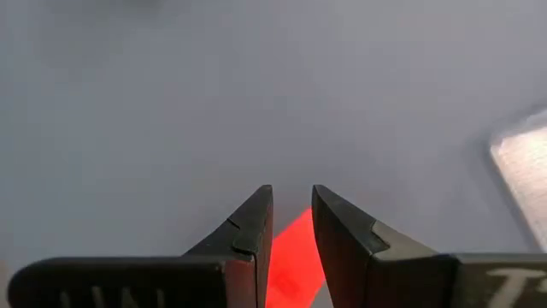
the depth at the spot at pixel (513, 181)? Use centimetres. 17.5
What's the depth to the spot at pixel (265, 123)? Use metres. 0.197
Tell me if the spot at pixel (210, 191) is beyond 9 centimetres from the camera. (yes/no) yes
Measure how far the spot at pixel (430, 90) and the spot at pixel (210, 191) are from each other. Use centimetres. 16.5
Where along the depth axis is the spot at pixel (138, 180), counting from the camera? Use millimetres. 199
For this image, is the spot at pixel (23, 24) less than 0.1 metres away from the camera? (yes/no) no
